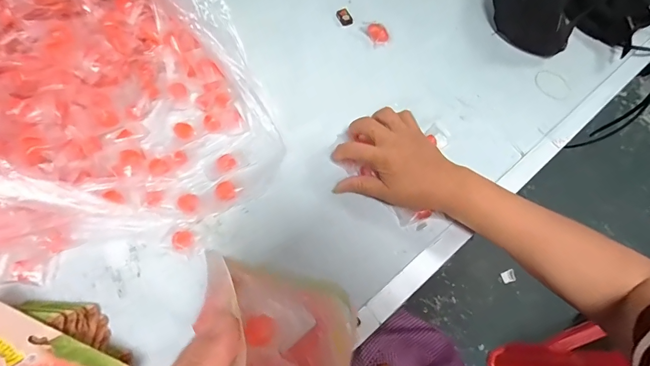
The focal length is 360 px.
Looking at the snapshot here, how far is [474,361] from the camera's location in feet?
3.063

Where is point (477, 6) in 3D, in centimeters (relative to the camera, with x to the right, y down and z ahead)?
(25.1, -28.8, 59.4)

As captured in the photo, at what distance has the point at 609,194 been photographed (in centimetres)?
124.4

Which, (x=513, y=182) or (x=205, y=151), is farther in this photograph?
(x=513, y=182)

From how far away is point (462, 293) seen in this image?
1.031 m

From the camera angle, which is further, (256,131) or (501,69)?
(501,69)

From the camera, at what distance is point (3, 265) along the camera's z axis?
36.0 centimetres

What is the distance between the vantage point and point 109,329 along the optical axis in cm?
34.8

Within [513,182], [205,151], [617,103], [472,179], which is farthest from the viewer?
[617,103]

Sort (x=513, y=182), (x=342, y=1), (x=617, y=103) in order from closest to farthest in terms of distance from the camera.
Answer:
1. (x=513, y=182)
2. (x=342, y=1)
3. (x=617, y=103)

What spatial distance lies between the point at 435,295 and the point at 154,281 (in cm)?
83.1

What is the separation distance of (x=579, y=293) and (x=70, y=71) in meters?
0.594

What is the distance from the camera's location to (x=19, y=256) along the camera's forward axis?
13.95 inches

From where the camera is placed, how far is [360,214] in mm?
413

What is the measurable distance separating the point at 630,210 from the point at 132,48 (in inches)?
59.13

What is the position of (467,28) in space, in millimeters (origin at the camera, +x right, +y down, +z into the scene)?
(223, -240, 566)

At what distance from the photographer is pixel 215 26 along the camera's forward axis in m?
0.415

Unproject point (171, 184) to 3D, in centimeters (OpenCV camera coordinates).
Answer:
(-16.7, 0.2, 39.6)

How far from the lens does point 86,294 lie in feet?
1.181

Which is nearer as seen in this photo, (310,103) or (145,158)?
(145,158)

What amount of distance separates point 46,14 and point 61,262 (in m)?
0.286

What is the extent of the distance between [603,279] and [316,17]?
48.7 centimetres

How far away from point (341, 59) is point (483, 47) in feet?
0.708
